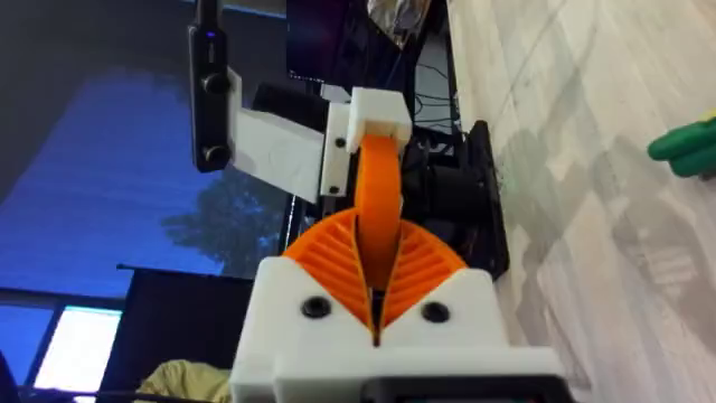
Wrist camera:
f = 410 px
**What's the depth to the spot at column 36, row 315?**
Roughly 2.03 meters.

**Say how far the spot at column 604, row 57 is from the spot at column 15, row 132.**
Roughly 3.20 meters.

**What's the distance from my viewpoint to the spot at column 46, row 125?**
Roughly 2.57 meters.

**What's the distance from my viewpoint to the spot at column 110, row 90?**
Roughly 2.80 meters.

